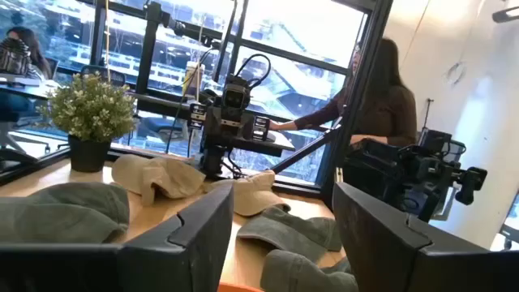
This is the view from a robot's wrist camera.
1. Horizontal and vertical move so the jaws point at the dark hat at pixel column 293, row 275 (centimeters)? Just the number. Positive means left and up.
-3, -23
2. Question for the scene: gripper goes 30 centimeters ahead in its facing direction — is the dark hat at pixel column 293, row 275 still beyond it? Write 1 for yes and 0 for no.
0
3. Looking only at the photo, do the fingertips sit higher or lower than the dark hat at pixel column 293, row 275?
higher
